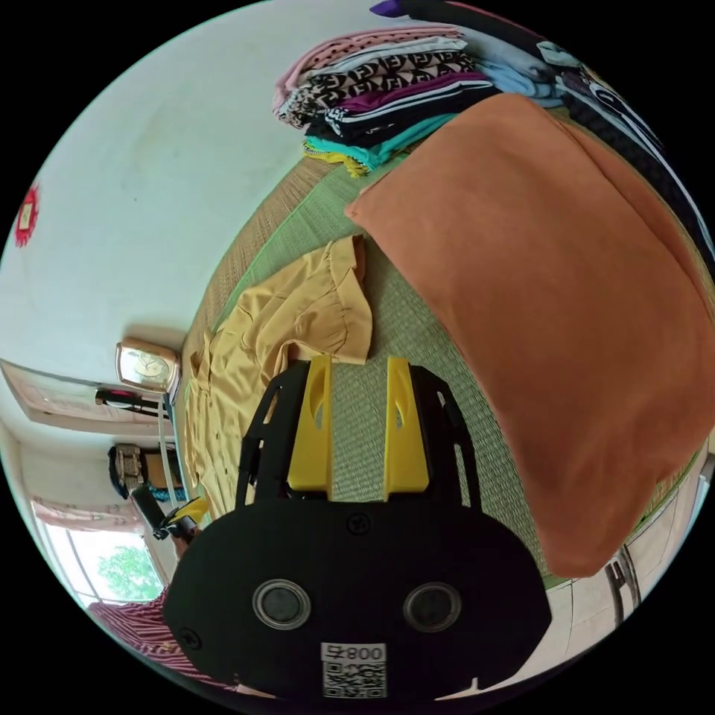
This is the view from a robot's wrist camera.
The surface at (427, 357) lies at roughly 23.0 centimetres from the camera.
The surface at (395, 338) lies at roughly 25.4 centimetres from the camera.
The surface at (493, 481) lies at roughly 17.0 centimetres from the camera.
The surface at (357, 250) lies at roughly 27.9 centimetres from the camera.
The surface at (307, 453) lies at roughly 6.7 centimetres from the camera.
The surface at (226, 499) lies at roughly 47.1 centimetres from the camera.
